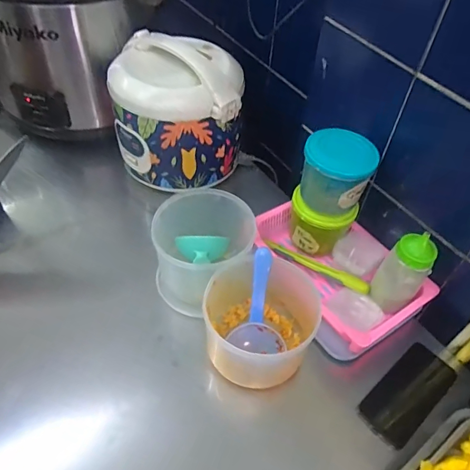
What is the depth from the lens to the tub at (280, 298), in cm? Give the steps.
Opposite edges: (252, 259), (252, 389)
Physical span across the view ≈ 19.7 cm
Apparent span = 389 - 259 = 130 px
Focal length ≈ 420 px
Distance from the camera = focal length × physical span / apparent span = 420 × 19.7 / 130 = 63.6 cm
